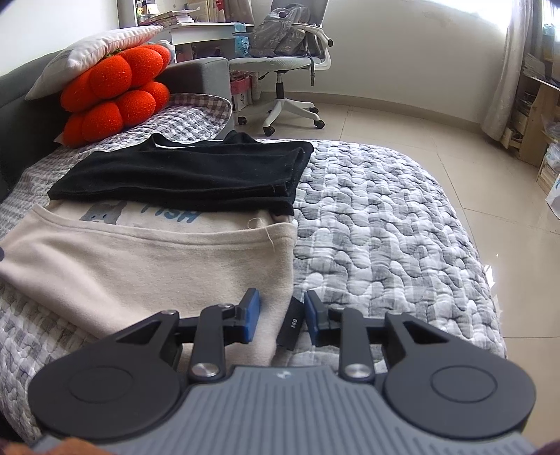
Is pixel <367, 42> farther from the camera than pixel <220, 269>, or is it the other way around?
pixel <367, 42>
What's the camera's distance to pixel <358, 412>? Use metres. No need to be exact.
0.04
Which is closest to the camera between pixel <222, 46> and pixel <184, 233>?
pixel <184, 233>
Which lies at the greater depth: pixel <459, 381> or pixel <118, 291>?
pixel <118, 291>
How far would I have to move to get from pixel <367, 42> to pixel <220, 269> in a straight line? Use metres. No need to be exact.
2.21
